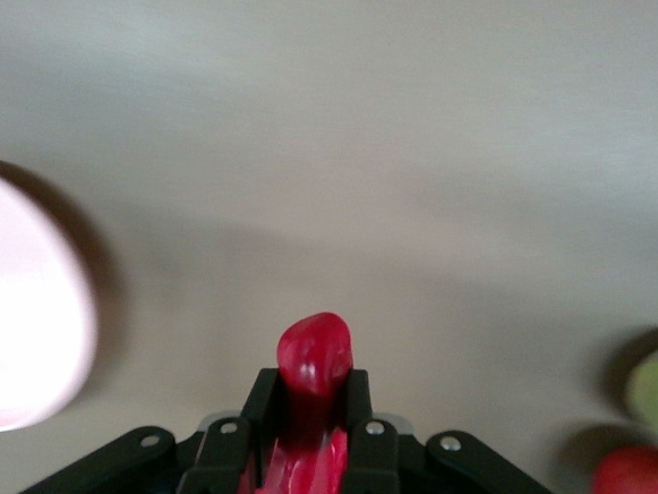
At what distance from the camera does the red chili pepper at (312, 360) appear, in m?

0.139 m

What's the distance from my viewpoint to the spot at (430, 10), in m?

0.238 m

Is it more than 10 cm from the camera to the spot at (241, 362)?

yes

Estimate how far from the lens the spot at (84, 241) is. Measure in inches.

11.6 in

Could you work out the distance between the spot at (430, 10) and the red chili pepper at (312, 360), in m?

0.203 m

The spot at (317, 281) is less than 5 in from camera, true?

no

